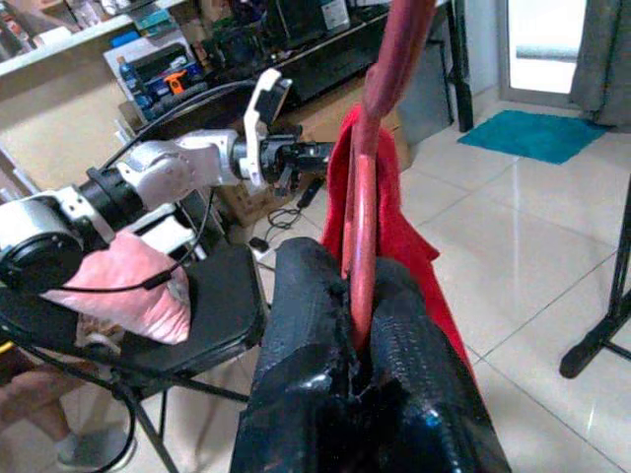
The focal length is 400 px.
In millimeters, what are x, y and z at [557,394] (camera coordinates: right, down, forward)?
(545, 361, 895)

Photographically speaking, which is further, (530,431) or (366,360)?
(530,431)

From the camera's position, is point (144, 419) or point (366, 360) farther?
point (144, 419)

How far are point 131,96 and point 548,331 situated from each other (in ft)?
4.96

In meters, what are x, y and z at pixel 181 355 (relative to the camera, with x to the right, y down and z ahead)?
(-0.272, 0.250, 0.824)

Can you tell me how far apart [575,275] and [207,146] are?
42.39 inches

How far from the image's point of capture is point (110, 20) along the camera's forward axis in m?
1.39

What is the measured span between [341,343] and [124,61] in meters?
1.68

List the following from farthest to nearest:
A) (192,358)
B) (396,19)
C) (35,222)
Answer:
(192,358) → (35,222) → (396,19)

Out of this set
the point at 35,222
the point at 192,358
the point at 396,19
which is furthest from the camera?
the point at 192,358

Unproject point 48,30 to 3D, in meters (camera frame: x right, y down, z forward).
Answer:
(-0.917, -0.705, 1.386)

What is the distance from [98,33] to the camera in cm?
139.0

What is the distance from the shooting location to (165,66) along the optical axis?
1.46m

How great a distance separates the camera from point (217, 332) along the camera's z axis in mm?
833

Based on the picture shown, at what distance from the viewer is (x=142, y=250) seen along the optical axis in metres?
0.84

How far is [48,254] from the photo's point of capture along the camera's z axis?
328 millimetres

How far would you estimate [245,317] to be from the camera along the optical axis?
838mm

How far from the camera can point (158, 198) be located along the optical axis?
40.4 cm

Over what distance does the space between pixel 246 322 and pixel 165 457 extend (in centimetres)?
43.1

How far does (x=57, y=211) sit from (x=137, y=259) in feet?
1.60

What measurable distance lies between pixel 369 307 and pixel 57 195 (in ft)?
1.27

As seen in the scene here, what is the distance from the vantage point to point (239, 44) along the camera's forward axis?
148.8 cm

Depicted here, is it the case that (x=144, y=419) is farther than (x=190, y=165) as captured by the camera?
Yes
